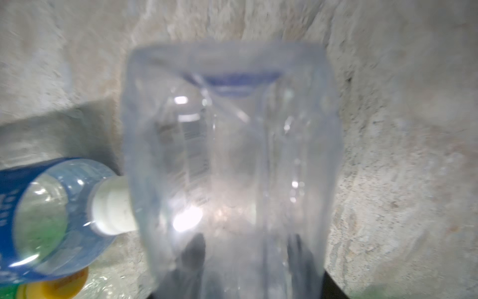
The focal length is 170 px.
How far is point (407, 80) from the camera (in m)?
0.110
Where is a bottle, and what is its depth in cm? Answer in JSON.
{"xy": [65, 212], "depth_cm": 8.6}
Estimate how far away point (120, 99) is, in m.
0.121
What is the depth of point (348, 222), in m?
0.133
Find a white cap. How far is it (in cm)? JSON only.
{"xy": [113, 220], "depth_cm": 8.6}
